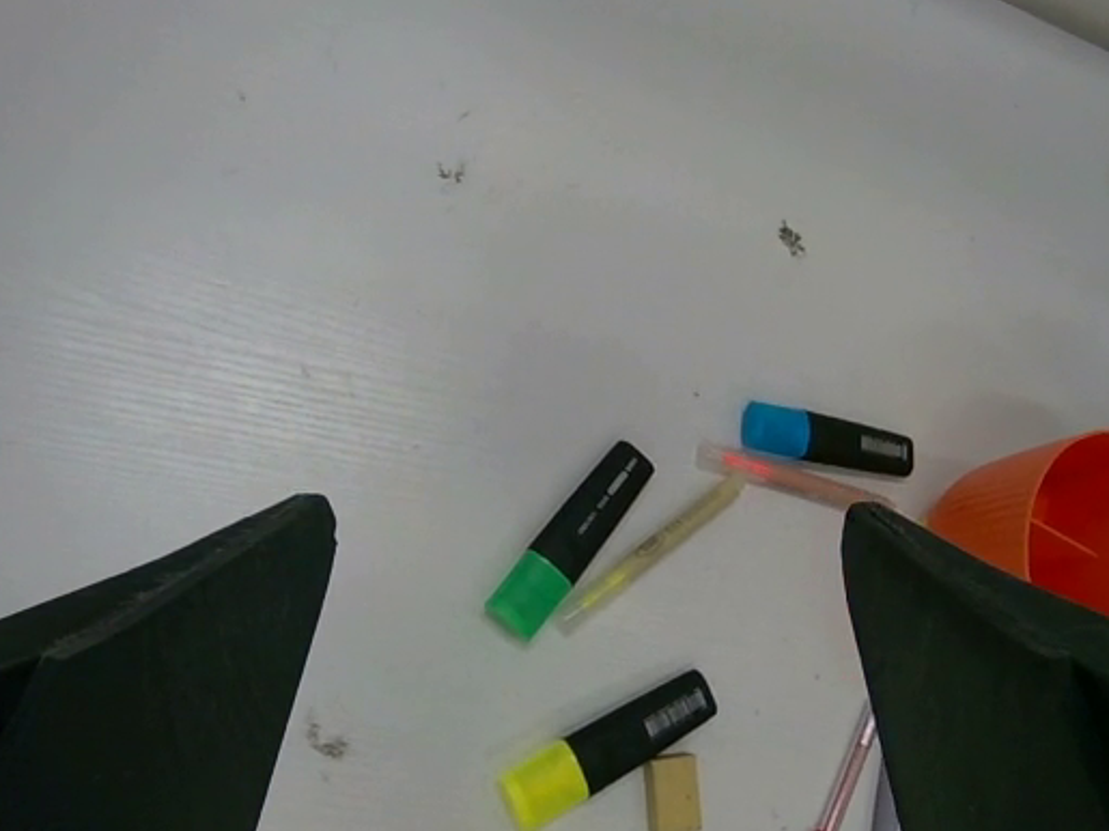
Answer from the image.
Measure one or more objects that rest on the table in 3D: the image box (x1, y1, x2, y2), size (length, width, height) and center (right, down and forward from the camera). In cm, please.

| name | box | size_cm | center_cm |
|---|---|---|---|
| blue highlighter | [741, 400, 913, 478] | [10.4, 2.5, 1.7] | [14.6, 1.5, 44.4] |

